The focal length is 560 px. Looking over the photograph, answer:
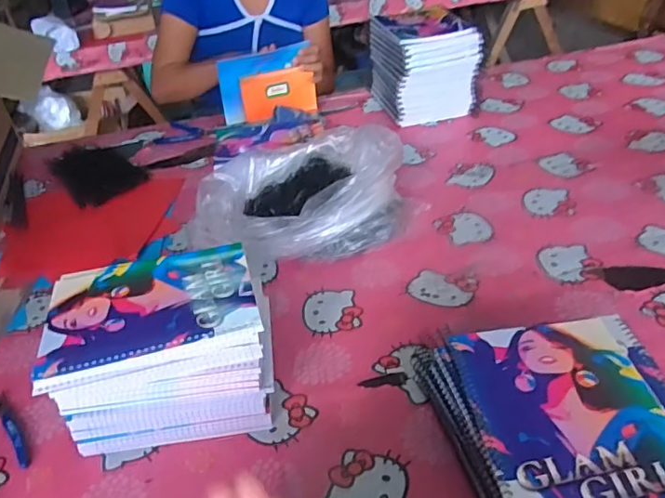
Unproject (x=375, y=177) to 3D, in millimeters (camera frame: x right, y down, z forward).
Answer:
(59, -99, 794)

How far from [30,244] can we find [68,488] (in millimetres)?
518

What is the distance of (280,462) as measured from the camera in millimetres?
546

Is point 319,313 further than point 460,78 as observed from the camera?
No

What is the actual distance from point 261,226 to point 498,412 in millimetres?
417

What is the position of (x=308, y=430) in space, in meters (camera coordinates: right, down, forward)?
(-0.025, 0.186, 0.577)

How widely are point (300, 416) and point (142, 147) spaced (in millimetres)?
822

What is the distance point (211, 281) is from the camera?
1.826 ft

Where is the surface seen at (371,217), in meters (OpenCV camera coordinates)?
(0.055, -0.045, 0.815)

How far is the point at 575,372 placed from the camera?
509 mm

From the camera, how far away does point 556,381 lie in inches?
19.75

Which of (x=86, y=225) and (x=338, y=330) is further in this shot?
(x=86, y=225)

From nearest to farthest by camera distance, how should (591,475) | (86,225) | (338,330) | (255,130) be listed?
(591,475), (338,330), (86,225), (255,130)

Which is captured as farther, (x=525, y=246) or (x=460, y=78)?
(x=460, y=78)

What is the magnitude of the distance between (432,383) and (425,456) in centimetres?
7.0

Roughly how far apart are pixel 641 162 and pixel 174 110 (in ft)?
6.423

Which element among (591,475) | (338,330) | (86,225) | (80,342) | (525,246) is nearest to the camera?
(591,475)

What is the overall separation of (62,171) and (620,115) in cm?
112.0

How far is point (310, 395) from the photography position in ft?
2.009

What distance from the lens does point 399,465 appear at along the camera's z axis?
1.763ft

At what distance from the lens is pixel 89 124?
7.914 feet

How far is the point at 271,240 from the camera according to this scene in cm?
78.1

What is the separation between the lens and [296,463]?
543 millimetres
